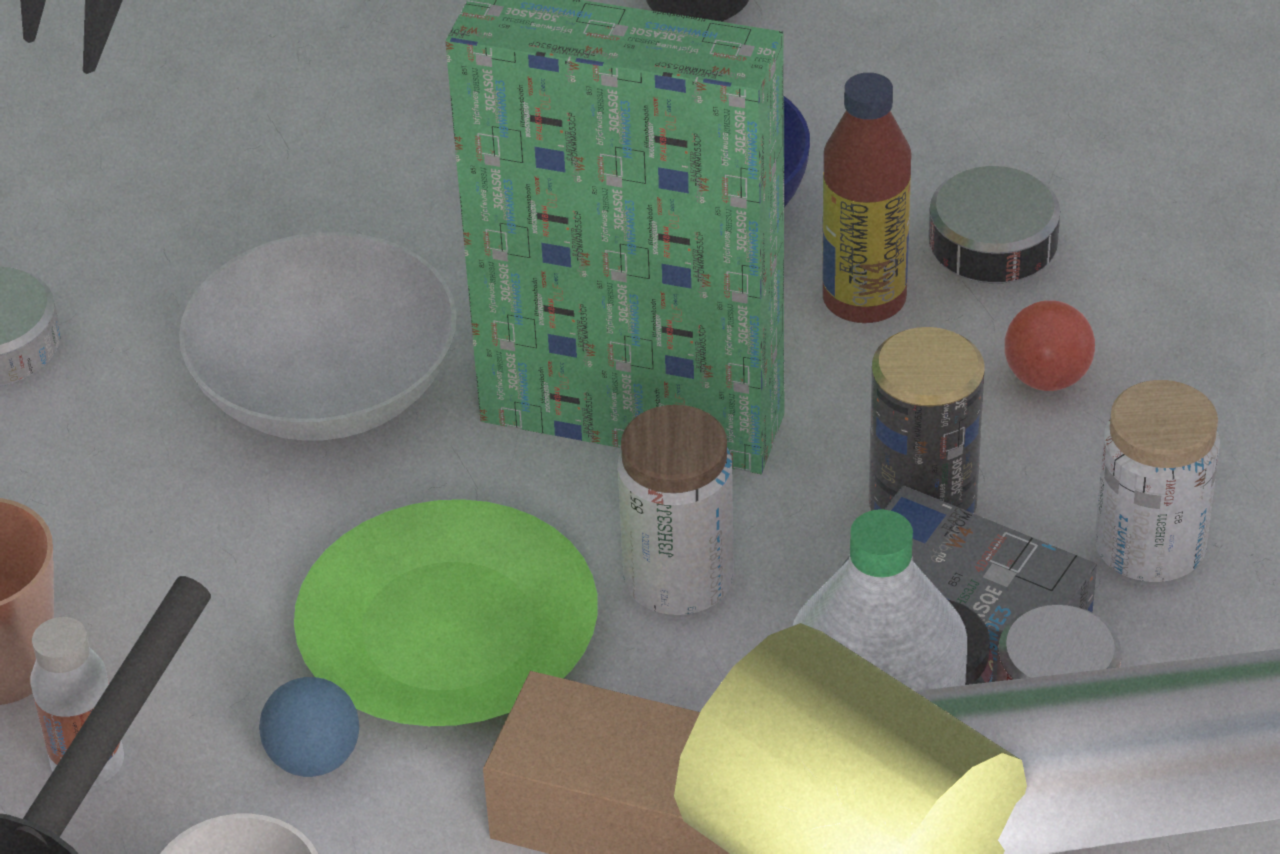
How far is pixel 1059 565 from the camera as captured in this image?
6.373 ft

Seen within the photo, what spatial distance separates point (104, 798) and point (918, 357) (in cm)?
53.5

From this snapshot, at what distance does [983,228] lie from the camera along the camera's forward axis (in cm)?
218.7

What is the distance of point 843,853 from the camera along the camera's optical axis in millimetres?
1412

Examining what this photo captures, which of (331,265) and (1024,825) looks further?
(331,265)

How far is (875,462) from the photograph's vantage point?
6.620 feet

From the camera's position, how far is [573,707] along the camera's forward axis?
6.146ft

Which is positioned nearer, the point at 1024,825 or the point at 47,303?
the point at 1024,825

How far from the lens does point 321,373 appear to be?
215.6 cm

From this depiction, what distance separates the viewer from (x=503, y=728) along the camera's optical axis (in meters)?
1.864

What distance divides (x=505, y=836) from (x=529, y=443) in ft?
1.035

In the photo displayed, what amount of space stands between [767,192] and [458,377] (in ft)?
0.991

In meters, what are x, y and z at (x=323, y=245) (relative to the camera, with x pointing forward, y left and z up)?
(2.177, 0.204, 0.117)

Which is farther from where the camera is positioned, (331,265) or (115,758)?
(331,265)

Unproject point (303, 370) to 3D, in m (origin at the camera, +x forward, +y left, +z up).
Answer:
(2.158, 0.215, 0.036)

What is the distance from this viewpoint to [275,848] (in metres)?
1.788

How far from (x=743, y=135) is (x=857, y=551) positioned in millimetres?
359
